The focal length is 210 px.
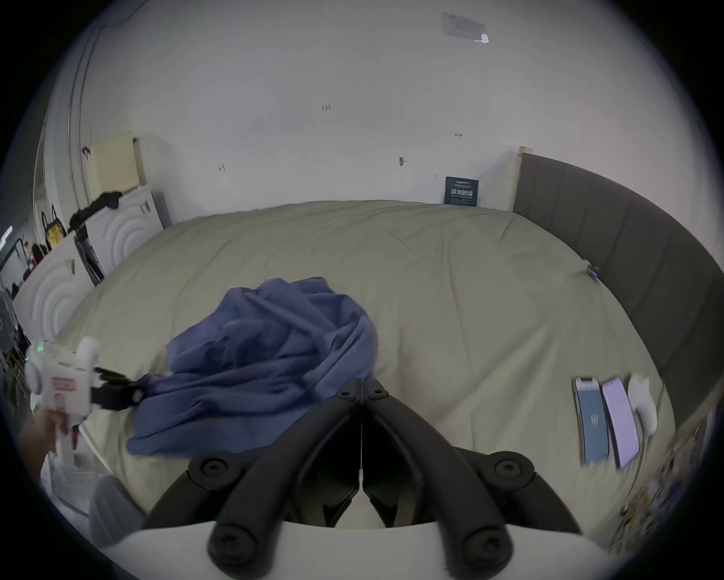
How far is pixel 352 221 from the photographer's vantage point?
69.0 cm

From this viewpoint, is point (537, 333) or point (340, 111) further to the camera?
point (340, 111)

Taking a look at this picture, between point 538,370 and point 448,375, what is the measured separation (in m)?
0.154

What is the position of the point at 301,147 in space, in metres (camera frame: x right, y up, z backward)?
(-0.296, 0.697, -0.868)

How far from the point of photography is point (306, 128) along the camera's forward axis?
31.87 inches

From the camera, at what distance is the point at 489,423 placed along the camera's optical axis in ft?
0.658

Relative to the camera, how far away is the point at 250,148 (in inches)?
33.93

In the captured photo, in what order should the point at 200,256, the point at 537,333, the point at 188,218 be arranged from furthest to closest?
the point at 188,218, the point at 200,256, the point at 537,333

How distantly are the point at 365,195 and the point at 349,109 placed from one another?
0.438 metres

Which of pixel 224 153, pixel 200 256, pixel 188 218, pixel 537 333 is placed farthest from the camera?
pixel 188 218

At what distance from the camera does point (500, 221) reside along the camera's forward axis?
68.4cm

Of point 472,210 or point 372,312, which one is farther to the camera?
point 472,210

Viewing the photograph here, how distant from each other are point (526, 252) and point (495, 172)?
2.112 feet

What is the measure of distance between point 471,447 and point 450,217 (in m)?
0.720

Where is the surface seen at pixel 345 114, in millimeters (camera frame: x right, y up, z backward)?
(-75, 805, -764)

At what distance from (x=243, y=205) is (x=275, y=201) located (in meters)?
0.213

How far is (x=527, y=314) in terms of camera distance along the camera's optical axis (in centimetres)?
32.3

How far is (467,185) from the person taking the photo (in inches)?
35.92

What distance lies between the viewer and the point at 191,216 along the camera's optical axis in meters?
1.104

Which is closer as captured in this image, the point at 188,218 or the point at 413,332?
the point at 413,332

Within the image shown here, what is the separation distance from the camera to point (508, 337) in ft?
0.961

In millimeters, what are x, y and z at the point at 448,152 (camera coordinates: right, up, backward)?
(410, 655, -830)

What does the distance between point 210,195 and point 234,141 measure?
0.376m
